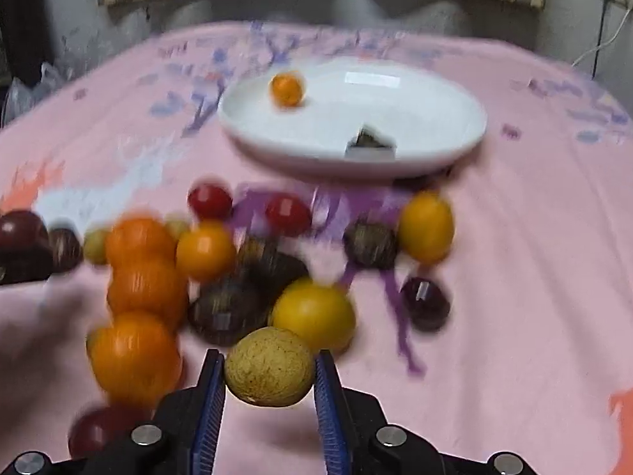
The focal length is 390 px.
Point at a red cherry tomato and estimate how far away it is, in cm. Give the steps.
Position in the image: (287, 211)
Edge pixels: (265, 215), (311, 215)
Size in pixels = 311 − 265 = 46 px
Physical size ≈ 2.9 cm
Depth = focal length × physical size ÷ size in pixels = 390 × 2.9 ÷ 46 = 24.6 cm
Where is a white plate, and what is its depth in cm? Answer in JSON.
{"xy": [432, 122], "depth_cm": 35.5}
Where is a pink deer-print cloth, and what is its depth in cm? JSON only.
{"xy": [595, 347], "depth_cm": 16.0}
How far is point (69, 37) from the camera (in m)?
1.340
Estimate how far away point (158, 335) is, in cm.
16.8
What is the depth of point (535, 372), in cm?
16.1
